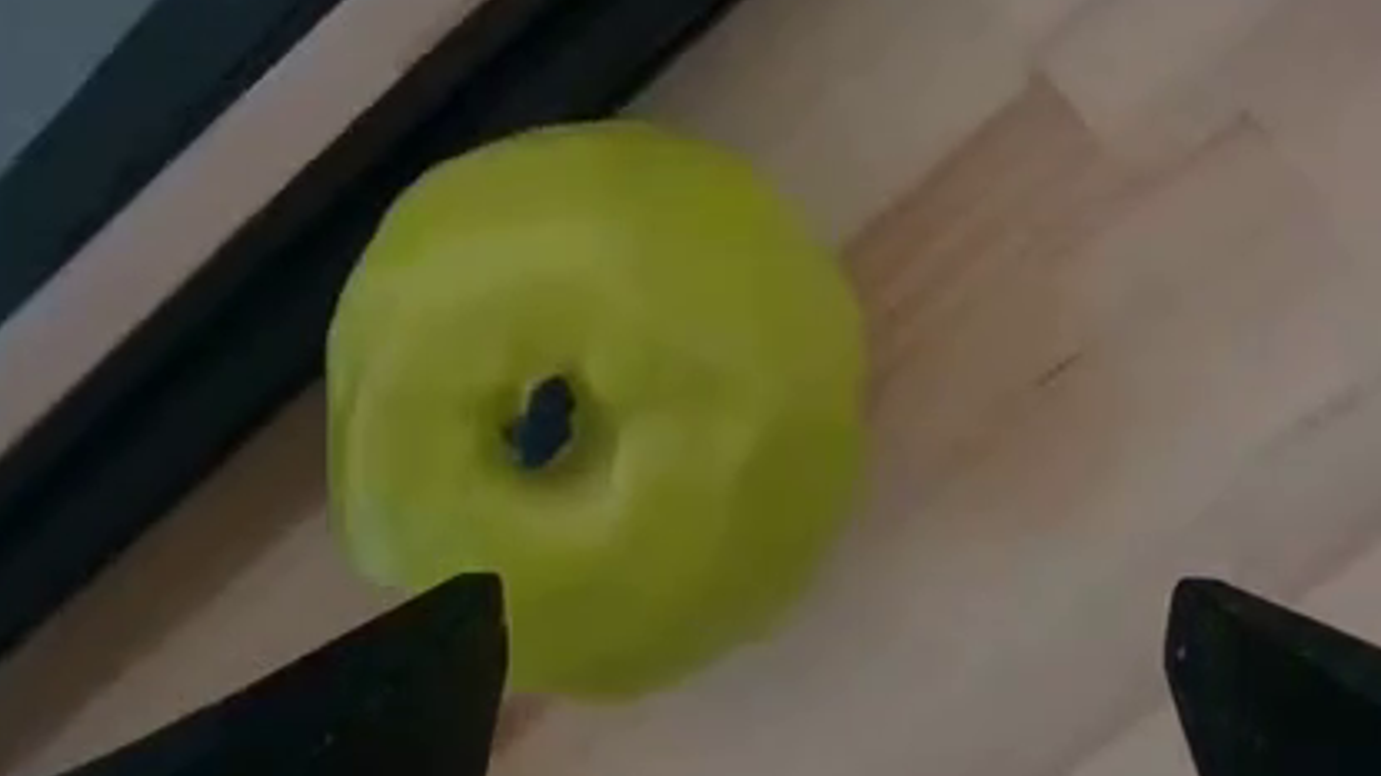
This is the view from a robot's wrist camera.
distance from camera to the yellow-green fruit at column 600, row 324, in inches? 4.4 inches
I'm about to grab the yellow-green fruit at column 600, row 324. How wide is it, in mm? 61 millimetres
